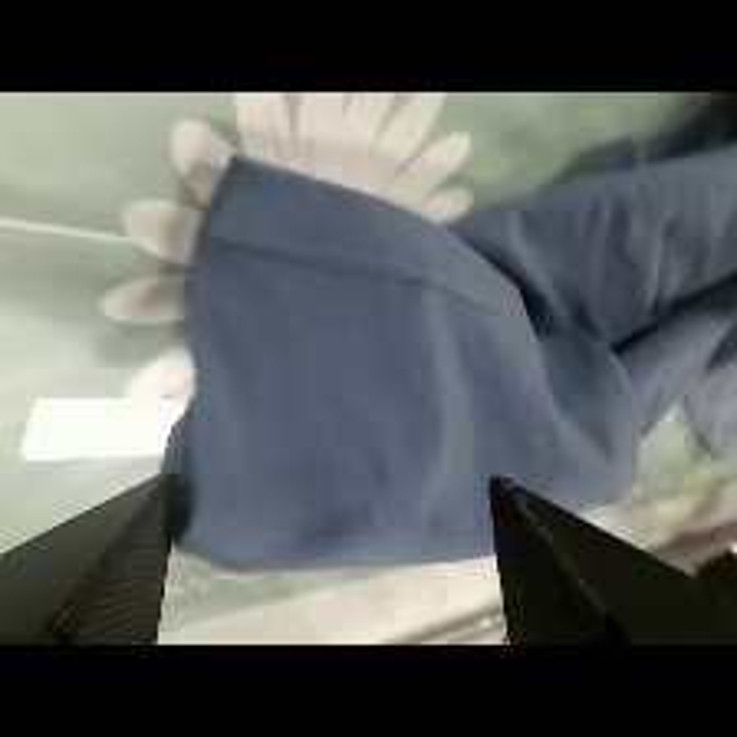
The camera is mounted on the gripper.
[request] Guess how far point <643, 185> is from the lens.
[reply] The camera is 272 mm from point <643, 185>.
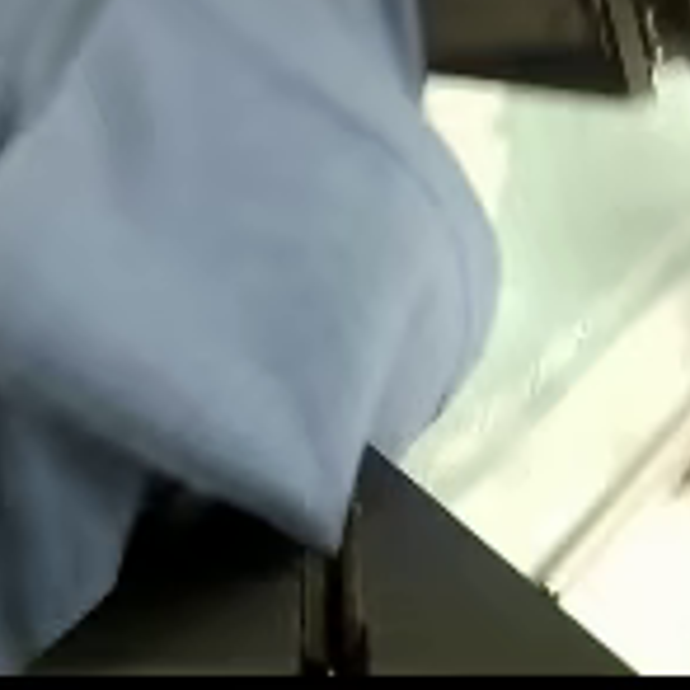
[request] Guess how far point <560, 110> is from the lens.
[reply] The camera is 436 mm from point <560, 110>.
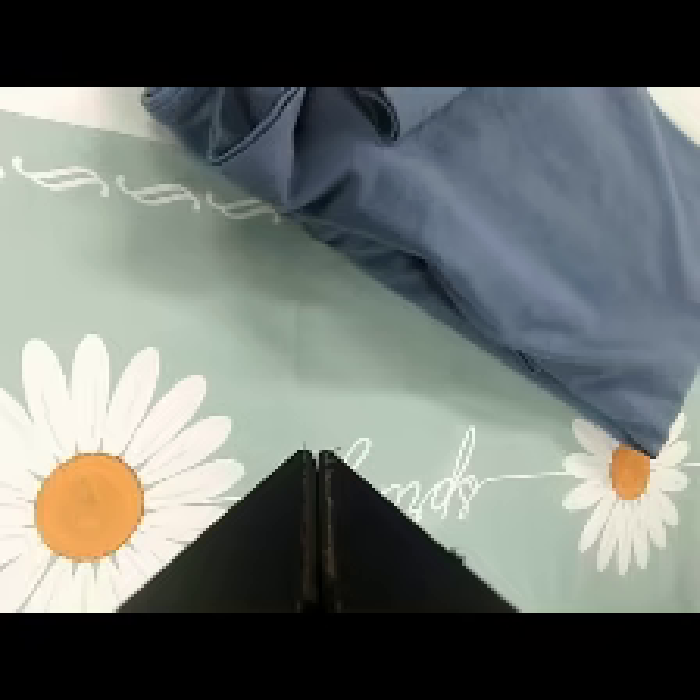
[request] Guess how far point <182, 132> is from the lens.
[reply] The camera is 277 mm from point <182, 132>.
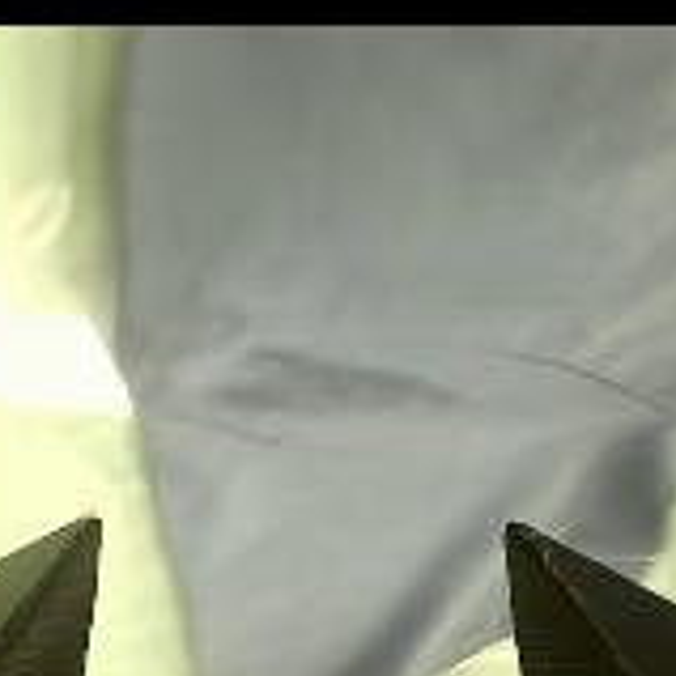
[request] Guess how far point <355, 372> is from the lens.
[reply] The camera is 245 mm from point <355, 372>.
